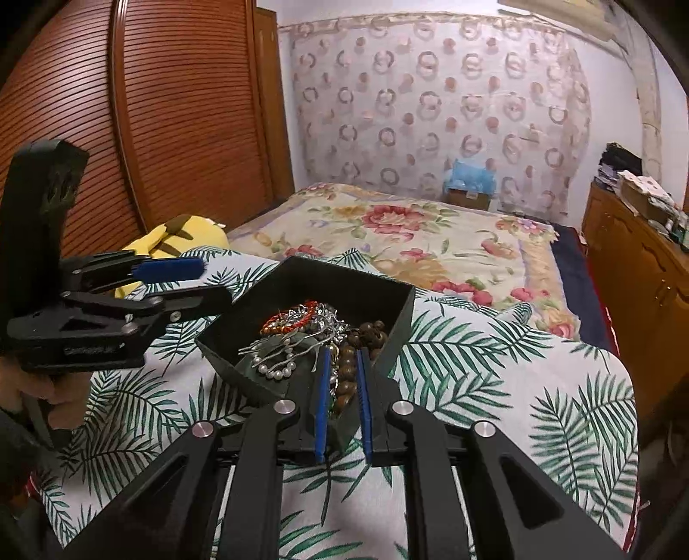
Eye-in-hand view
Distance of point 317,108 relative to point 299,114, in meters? 0.184
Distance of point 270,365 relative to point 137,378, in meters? 0.162
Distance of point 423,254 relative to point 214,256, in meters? 0.681
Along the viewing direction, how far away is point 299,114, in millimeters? 1876
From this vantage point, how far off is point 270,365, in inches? 8.5
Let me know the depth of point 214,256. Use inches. 15.4
